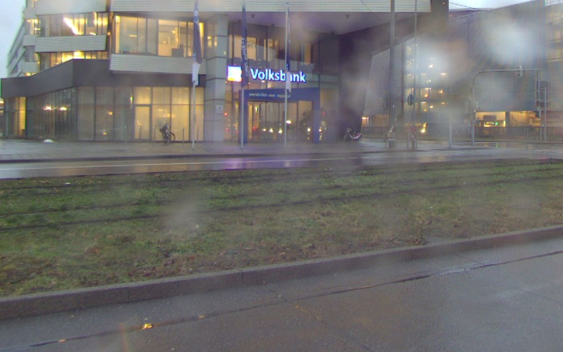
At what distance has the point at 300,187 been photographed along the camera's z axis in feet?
35.7

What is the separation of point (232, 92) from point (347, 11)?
9896mm

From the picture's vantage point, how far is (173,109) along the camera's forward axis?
3828 centimetres

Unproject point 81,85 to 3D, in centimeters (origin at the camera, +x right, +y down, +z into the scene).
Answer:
(-1418, -623, 3852)

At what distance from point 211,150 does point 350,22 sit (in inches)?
826

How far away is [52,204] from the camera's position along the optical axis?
8775 mm

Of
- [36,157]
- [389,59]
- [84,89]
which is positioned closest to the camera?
[36,157]

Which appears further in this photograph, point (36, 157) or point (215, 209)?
point (36, 157)

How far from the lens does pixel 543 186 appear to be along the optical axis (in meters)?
11.4

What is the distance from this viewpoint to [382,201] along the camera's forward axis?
352 inches

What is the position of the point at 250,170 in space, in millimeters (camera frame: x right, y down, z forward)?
(-837, -146, 15200)

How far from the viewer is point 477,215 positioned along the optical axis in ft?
25.3

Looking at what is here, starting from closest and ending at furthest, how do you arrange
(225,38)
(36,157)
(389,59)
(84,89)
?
(36,157)
(389,59)
(84,89)
(225,38)

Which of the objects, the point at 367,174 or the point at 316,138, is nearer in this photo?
the point at 367,174

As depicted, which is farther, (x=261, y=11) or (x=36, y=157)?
(x=261, y=11)

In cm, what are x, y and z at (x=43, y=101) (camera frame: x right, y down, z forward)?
(-2063, -630, 4730)

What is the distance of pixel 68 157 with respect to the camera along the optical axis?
18.6m

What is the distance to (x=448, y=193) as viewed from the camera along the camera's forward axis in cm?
984

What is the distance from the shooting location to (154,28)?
1420 inches

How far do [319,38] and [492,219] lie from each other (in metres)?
38.8

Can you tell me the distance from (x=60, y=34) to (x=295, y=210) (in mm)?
52751

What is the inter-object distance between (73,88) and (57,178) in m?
27.8

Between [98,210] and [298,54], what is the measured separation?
39262 mm
